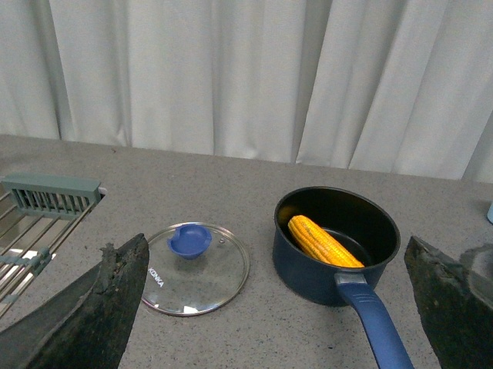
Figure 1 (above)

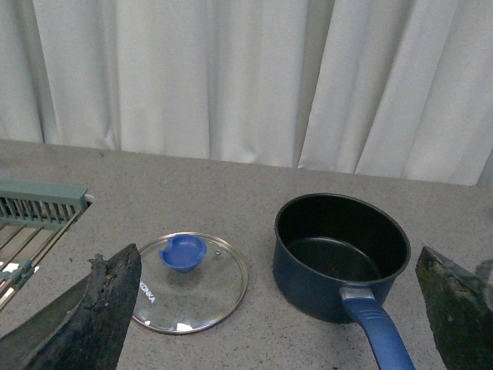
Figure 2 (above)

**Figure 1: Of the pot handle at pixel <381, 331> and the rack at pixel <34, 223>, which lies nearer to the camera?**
pot handle

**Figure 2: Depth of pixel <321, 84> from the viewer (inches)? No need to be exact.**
24

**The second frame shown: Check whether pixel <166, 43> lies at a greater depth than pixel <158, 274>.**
Yes

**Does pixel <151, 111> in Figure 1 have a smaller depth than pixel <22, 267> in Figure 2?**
No

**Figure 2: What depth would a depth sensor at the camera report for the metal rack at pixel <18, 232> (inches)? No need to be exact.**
24

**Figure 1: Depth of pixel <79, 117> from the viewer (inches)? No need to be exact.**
28

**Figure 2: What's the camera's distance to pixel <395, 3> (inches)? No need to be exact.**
22

